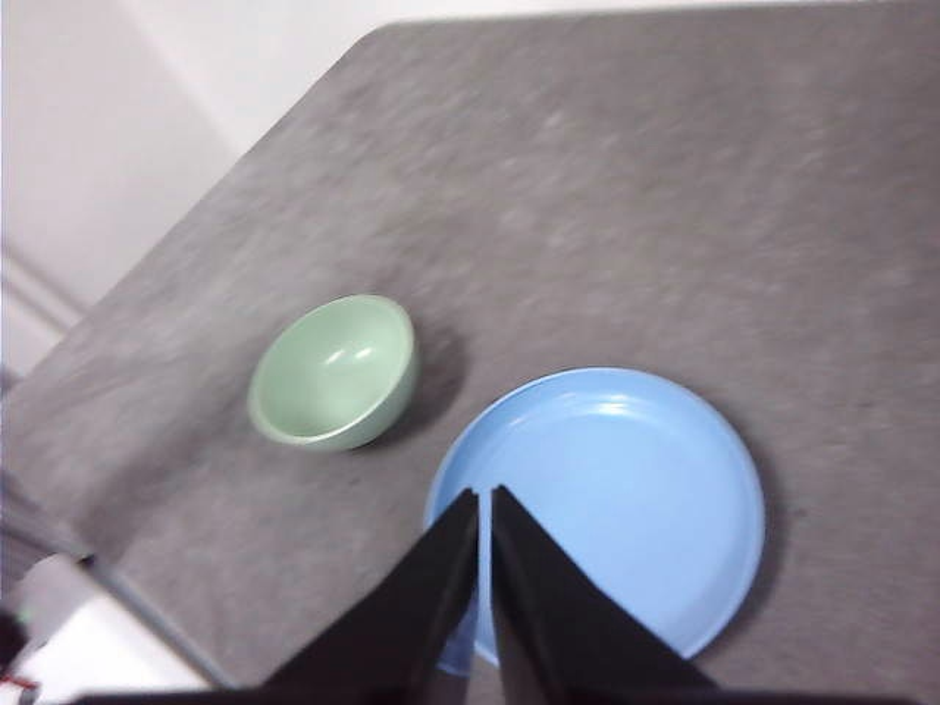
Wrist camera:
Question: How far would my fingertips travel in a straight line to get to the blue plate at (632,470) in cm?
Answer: 31.9 centimeters

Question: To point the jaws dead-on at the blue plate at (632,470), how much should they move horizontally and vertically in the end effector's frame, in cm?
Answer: right 9.6 centimeters; down 15.3 centimeters

